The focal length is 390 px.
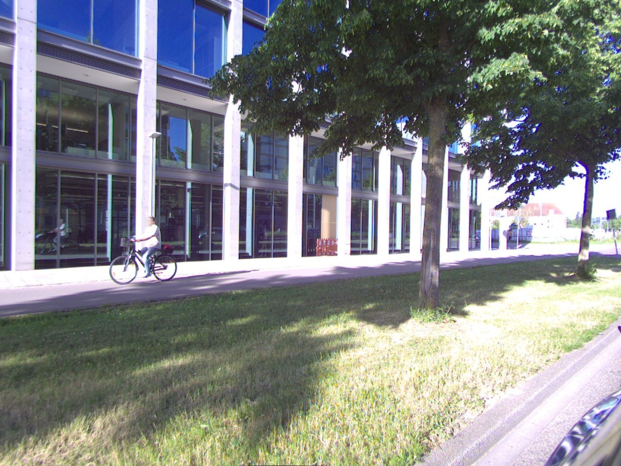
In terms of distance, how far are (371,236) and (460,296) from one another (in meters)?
20.7

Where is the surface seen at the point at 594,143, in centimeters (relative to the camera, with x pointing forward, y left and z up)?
(1328, -924, 282)

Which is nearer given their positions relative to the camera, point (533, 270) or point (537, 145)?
point (537, 145)

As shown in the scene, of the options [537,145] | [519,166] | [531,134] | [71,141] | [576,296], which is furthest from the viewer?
[71,141]

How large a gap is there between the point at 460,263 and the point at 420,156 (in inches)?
394

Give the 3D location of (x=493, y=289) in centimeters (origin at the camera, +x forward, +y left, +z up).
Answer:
(998, -453, -134)

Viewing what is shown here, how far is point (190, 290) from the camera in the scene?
8.93 m

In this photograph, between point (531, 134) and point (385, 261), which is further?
point (385, 261)

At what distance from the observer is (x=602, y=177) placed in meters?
13.6

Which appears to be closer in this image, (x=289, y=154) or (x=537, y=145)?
(x=537, y=145)

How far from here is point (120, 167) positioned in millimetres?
14593

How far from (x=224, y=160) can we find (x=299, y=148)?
4172 mm

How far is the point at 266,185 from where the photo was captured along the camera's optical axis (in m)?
19.6

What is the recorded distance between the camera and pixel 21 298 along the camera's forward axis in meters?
7.26

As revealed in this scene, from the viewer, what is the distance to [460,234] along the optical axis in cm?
3536

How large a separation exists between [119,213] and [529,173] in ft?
52.5

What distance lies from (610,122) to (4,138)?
775 inches

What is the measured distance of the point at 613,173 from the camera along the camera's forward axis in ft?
43.7

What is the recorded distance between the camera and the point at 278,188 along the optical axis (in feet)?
67.4

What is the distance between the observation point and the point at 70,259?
1510cm

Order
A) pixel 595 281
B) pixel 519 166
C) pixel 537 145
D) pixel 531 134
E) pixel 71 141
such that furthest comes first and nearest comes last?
pixel 71 141 → pixel 519 166 → pixel 531 134 → pixel 537 145 → pixel 595 281

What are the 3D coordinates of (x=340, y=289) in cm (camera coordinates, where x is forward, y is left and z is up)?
(941, -72, -130)

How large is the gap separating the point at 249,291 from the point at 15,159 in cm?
814
